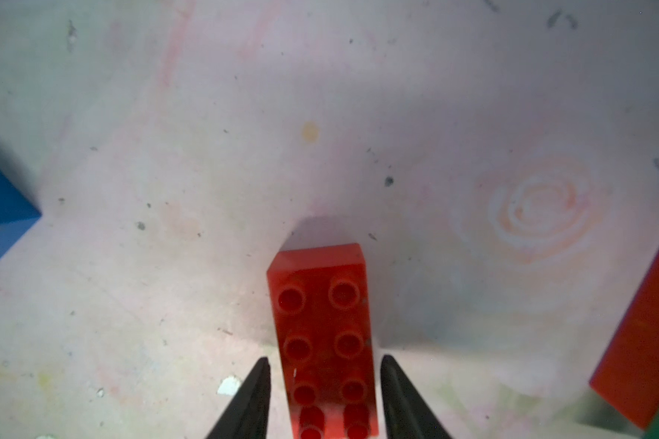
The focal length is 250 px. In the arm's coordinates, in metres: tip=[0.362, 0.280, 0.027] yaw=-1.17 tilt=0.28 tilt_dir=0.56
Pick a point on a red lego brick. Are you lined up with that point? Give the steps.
Red lego brick: pixel (317, 279)
Spot straight below the gripper: (321, 367)
Offset right in the picture ≈ -0.001 m
Offset up in the picture ≈ 0.036 m
Picture right, in the arm's axes = (cos(yaw), sin(yaw)) = (cos(-1.17), sin(-1.17)) = (0.390, -0.921)
Picture up, in the arm's axes = (-sin(yaw), cos(yaw)) = (0.921, 0.390)
Move = offset right × picture right + offset up × picture up = -0.001 × (0.390, -0.921) + 0.036 × (0.921, 0.390) = (0.033, 0.015) m
Goal = tip + move = (0.362, 0.280) + (0.033, 0.015) = (0.395, 0.295) m
Length of the move = √(0.033² + 0.015²) = 0.036 m
Lined up (within 0.02 m)? 0.036 ≥ 0.02, so no
